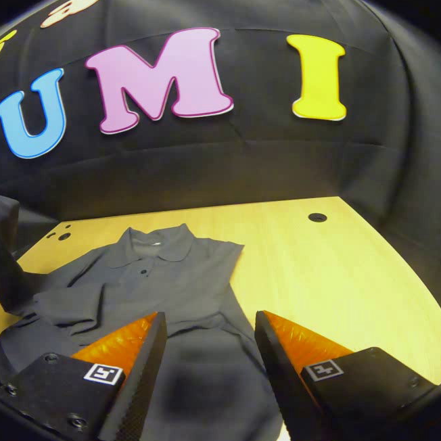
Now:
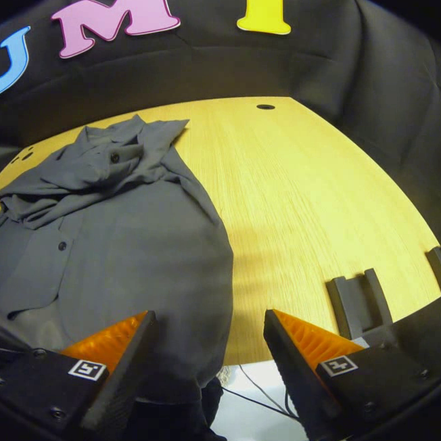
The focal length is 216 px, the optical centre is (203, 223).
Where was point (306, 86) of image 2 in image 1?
[355, 182]
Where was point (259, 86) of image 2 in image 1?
[310, 186]
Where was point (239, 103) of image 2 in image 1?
[290, 208]
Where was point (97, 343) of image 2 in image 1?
on the gripper
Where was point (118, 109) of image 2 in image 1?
[165, 205]
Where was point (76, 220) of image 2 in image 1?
hidden
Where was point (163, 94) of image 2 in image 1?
[212, 193]
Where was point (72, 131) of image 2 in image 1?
[114, 221]
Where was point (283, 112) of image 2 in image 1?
[339, 224]
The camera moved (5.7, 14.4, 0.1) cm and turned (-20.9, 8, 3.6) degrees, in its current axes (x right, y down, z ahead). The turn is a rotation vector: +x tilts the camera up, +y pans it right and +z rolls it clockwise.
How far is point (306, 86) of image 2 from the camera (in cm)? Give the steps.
In image 1: (355, 182)
Lens distortion: too large to triangulate
Depth ≈ 53.9 cm
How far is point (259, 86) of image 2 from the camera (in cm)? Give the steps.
In image 1: (310, 186)
Lens distortion: too large to triangulate
Depth ≈ 56.7 cm
